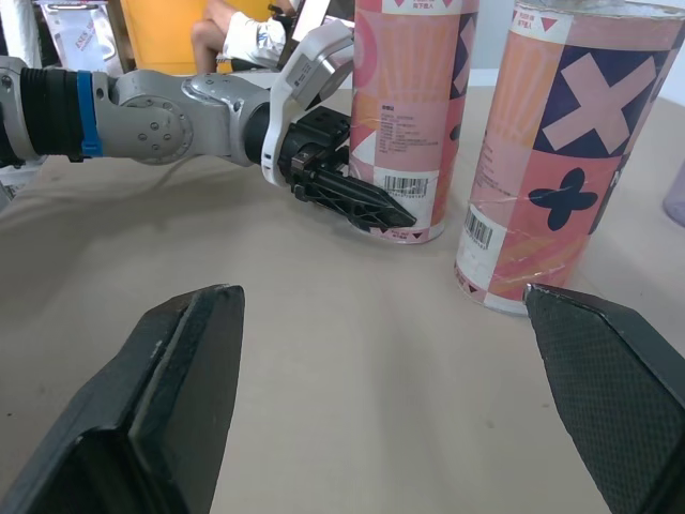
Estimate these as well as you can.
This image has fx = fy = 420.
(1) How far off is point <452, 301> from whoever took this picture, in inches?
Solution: I'd estimate 9.4 inches.
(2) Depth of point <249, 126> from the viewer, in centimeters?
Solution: It's roughly 30.4 centimeters from the lens.
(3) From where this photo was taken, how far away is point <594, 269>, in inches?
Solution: Close to 10.4 inches.
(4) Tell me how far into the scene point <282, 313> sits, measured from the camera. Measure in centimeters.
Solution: That's 22.7 centimeters.
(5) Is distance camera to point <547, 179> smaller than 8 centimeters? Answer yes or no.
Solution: No
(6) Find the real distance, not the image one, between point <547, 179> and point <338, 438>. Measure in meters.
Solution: About 0.143 meters apart.
